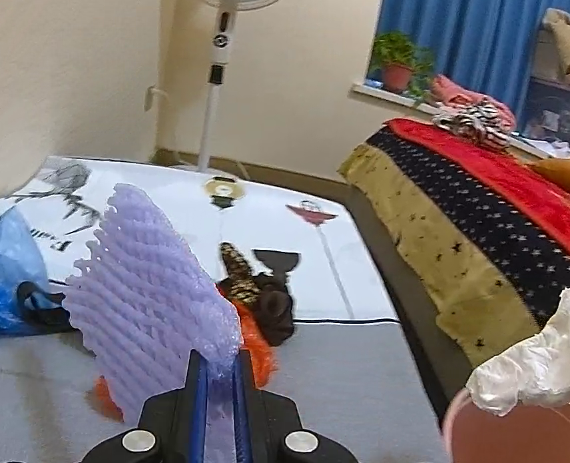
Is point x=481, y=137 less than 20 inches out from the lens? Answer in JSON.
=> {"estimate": false}
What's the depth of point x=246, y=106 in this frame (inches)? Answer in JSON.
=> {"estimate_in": 60.7}
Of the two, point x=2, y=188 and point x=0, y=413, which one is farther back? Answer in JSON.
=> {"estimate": "point x=2, y=188"}
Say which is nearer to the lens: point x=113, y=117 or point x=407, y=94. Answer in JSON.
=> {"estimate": "point x=113, y=117"}
